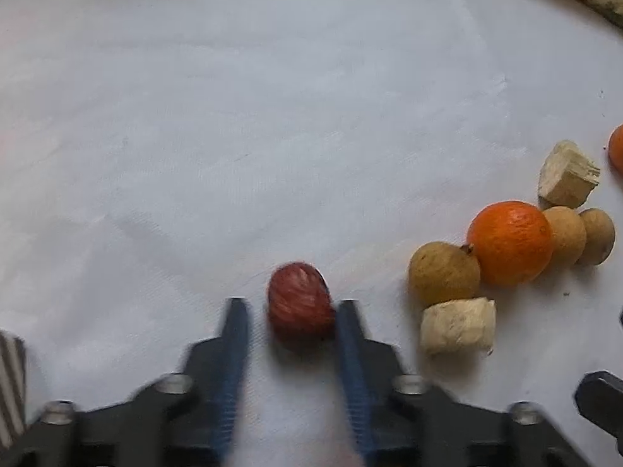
- If this photo were rotated 90 degrees clockwise, would the brown longan end up above or below the red date?
- below
- Turn the picture a quarter turn counterclockwise: would the beige chunk be above or below the red date?
- above
